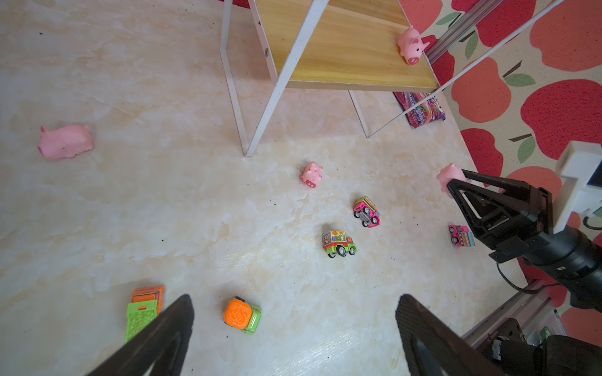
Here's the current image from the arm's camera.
Tell me how wide the green-and-orange car located at (337, 243) is. Round it.

5 cm

What's the camera's distance to the pig located at (410, 43)? Round it.

30 cm

Depth to the green-and-orange car located at (337, 243), please. Round it.

33 cm

Distance between the green-and-orange car located at (337, 243) and the pig located at (410, 43) please
Round it.

30 cm

